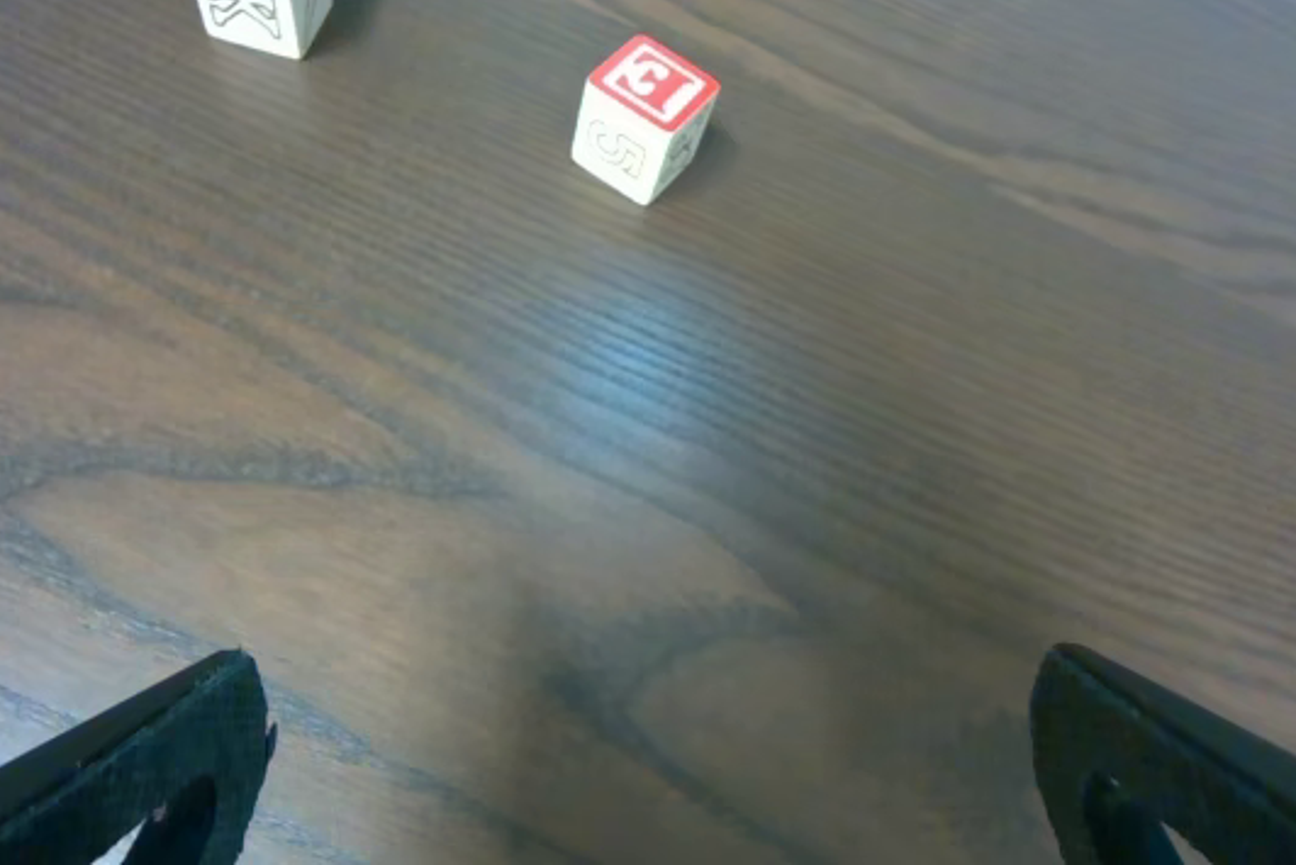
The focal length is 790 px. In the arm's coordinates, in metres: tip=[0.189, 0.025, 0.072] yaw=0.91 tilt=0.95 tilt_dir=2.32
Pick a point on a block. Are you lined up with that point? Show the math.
Block: at (651, 96)
Spot straight below the gripper: (550, 775)
Offset right in the picture ≈ 0.014 m
Offset up in the picture ≈ 0.171 m
Picture right, in the arm's axes = (cos(yaw), sin(yaw)) = (cos(0.91), sin(0.91)) = (0.614, 0.790)
Picture up, in the arm's axes = (-sin(yaw), cos(yaw)) = (-0.790, 0.614)
Move = offset right × picture right + offset up × picture up = 0.014 × (0.614, 0.790) + 0.171 × (-0.790, 0.614) = (-0.126, 0.116) m
Target = tip + move = (0.189, 0.025) + (-0.126, 0.116) = (0.063, 0.141) m
Length of the move = √((-0.126)² + 0.116²) = 0.171 m
Lined up (within 0.02 m)? 0.171 ≥ 0.02, so no
